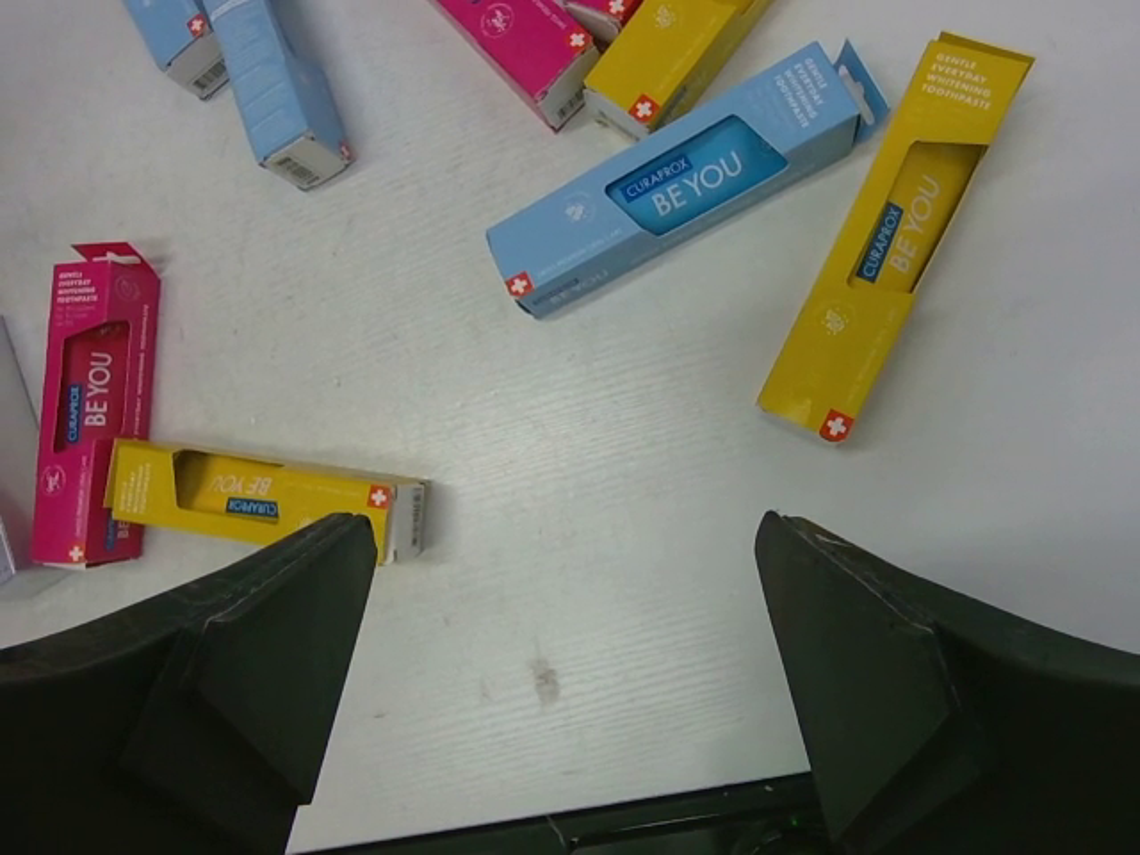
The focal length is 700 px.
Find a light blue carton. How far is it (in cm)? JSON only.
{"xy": [802, 114], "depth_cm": 27.4}
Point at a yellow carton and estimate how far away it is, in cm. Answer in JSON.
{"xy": [968, 81], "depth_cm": 25.7}
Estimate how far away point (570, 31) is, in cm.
30.3
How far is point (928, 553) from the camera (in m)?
0.28
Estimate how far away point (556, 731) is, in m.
0.31
